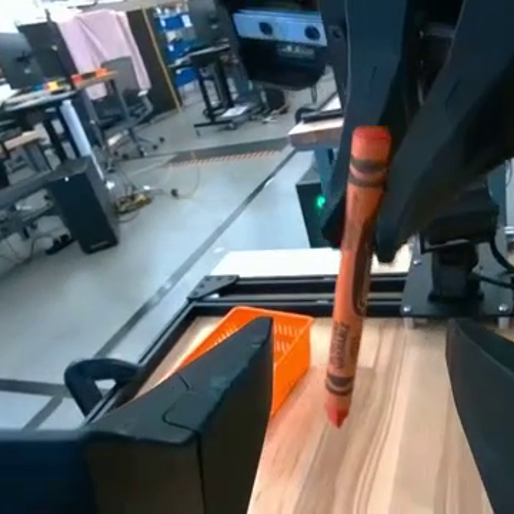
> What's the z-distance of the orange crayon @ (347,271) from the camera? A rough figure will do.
11 centimetres.
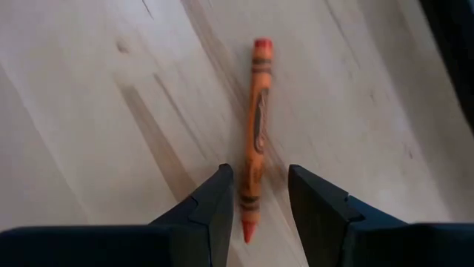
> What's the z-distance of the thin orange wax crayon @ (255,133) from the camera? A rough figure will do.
11 centimetres.
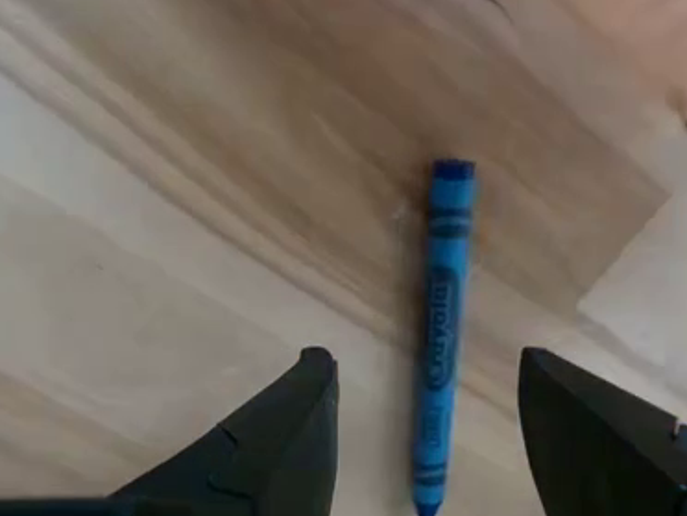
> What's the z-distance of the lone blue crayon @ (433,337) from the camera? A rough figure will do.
13 centimetres.
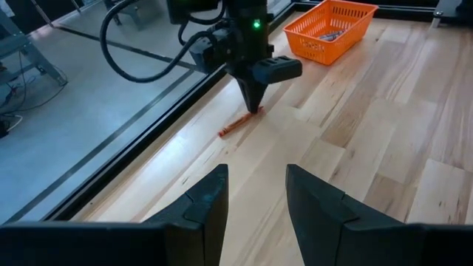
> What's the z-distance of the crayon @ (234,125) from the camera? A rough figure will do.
39 centimetres.
